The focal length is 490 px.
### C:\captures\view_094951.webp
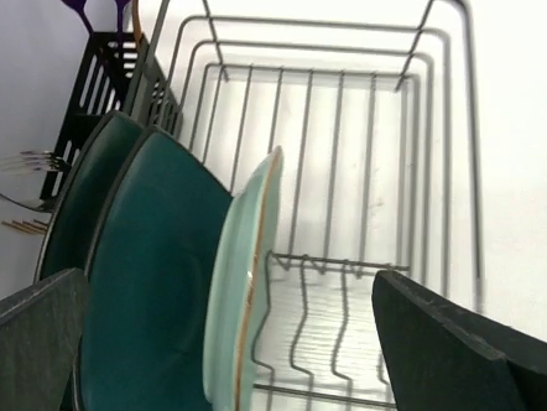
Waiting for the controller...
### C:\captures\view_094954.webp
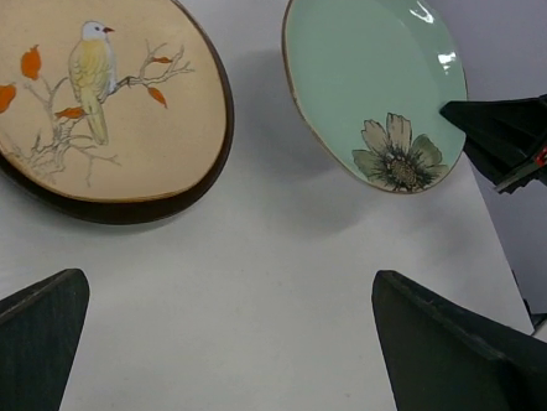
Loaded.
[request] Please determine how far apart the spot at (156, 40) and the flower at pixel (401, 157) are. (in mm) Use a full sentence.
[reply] The estimated distance from the flower at pixel (401, 157) to the spot at (156, 40) is 227 millimetres.
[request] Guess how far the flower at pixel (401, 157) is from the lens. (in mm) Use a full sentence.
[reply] The flower at pixel (401, 157) is at a depth of 381 millimetres.
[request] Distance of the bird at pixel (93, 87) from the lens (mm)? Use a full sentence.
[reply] From the lens, the bird at pixel (93, 87) is about 369 millimetres away.
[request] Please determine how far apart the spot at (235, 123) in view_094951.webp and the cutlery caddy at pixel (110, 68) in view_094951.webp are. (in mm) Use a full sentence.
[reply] A string stretched from the spot at (235, 123) in view_094951.webp to the cutlery caddy at pixel (110, 68) in view_094951.webp would measure 134 millimetres.
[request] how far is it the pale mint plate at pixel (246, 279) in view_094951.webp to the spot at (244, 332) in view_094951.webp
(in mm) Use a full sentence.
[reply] Between the pale mint plate at pixel (246, 279) in view_094951.webp and the spot at (244, 332) in view_094951.webp, the distance is 25 millimetres.
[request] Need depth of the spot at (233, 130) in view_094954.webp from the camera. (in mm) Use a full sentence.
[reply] The spot at (233, 130) in view_094954.webp lies at roughly 424 millimetres from the camera.
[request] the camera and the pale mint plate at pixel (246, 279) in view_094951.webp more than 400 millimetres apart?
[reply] No
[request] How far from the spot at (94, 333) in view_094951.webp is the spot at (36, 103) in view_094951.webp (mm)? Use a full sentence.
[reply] The Euclidean distance from the spot at (36, 103) in view_094951.webp to the spot at (94, 333) in view_094951.webp measures 286 millimetres.
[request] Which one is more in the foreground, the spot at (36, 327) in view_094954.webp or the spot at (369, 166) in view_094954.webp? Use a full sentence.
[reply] In the depth comparison of the spot at (36, 327) in view_094954.webp and the spot at (369, 166) in view_094954.webp, the closer one is the spot at (36, 327) in view_094954.webp.
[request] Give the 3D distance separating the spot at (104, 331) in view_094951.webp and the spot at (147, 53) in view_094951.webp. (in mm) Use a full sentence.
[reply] The direct distance between the spot at (104, 331) in view_094951.webp and the spot at (147, 53) in view_094951.webp works out to 237 millimetres.
